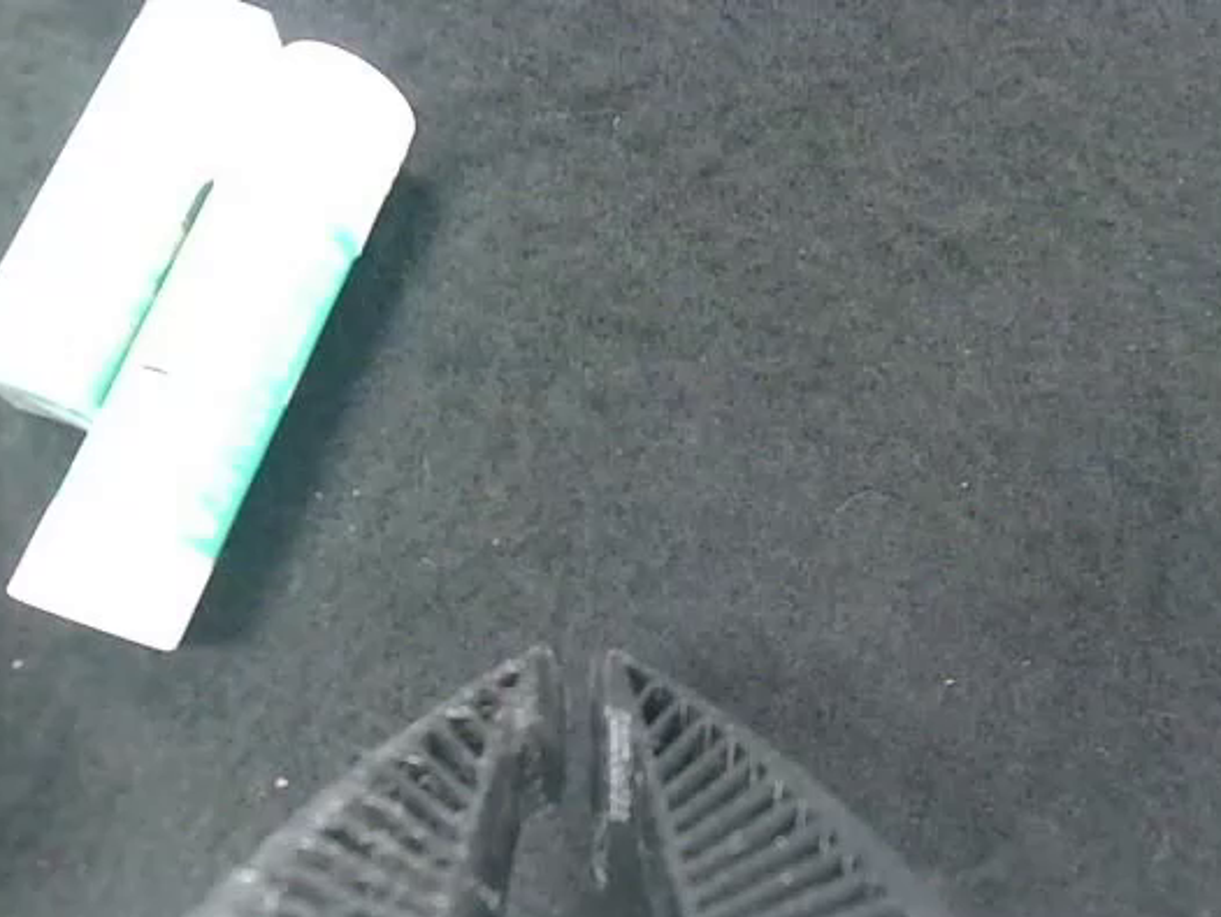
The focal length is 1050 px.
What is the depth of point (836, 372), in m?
0.166
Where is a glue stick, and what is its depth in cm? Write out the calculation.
Pixel: (233, 414)
Edges: (88, 624), (367, 65)
Size in pixels = sqrt((367 - 88)^2 + (624 - 65)^2) = 625 px
Actual size ≈ 8.2 cm
Depth = focal length * actual size / size in pixels = 1050 * 8.2 / 625 = 13.8 cm
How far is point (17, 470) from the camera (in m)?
0.143
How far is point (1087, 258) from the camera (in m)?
0.178
